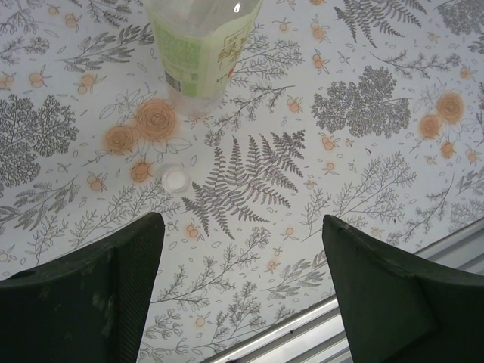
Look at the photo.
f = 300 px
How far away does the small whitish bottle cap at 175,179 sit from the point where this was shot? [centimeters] 31.2 centimeters
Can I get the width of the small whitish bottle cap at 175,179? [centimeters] 2.8 centimeters
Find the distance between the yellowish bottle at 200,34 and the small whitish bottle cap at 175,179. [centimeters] 18.3 centimeters
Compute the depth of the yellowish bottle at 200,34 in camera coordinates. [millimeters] 151 millimeters
